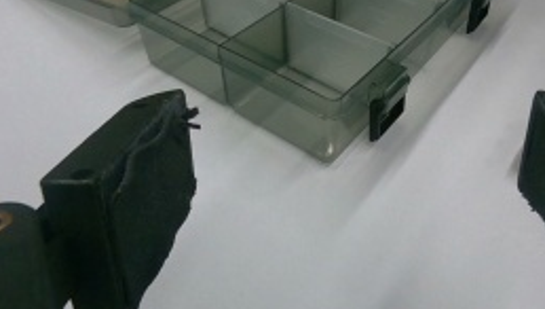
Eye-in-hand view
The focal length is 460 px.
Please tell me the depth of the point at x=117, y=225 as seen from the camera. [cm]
7.6 centimeters
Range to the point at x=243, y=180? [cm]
21.2 centimeters
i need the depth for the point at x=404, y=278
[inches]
6.9 inches
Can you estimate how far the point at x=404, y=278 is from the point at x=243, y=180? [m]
0.082 meters
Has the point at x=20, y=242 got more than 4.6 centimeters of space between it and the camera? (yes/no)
Yes
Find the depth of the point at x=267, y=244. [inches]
7.4 inches
